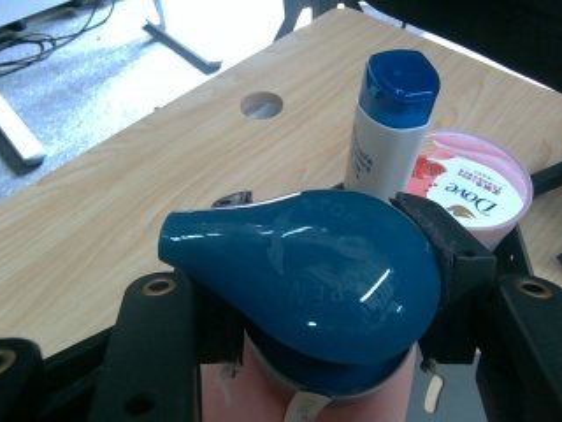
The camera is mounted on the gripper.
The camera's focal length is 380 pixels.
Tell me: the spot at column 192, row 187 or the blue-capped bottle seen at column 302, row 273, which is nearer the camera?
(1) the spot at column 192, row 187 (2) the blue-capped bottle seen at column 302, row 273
2
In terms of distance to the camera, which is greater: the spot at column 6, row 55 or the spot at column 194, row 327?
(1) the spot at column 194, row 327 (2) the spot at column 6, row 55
2
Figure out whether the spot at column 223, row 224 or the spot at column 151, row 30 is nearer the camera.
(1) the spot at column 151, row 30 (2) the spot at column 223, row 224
2
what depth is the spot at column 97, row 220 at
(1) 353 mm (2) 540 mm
1
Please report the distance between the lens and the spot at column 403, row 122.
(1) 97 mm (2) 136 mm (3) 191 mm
3
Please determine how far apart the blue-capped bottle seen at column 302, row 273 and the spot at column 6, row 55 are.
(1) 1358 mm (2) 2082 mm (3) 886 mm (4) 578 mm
2
